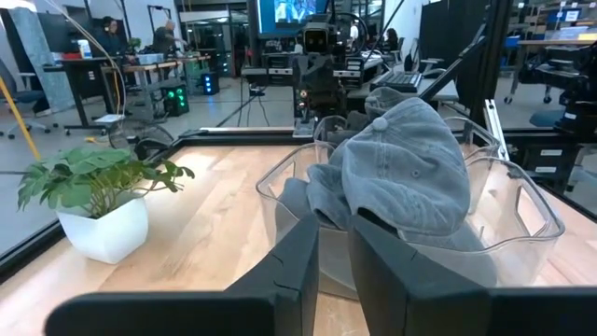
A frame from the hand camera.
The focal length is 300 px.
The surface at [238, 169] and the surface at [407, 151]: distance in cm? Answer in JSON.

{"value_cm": 40.1}

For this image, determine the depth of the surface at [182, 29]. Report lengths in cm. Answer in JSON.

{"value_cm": 474.6}

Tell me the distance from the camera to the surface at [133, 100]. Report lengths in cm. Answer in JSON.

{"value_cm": 442.5}

